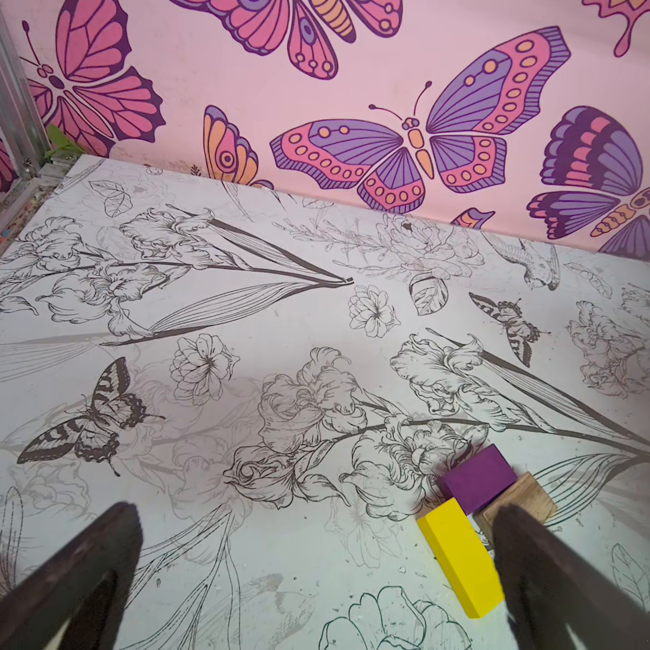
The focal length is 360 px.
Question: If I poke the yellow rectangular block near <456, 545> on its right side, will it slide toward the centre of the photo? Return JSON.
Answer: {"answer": "yes"}

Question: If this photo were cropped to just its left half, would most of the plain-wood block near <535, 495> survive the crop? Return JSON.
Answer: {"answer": "no"}

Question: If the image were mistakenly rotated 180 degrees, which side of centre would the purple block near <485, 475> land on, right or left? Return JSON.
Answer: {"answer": "left"}

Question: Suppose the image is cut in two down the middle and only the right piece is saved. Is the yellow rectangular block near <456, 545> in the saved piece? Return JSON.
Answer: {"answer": "yes"}

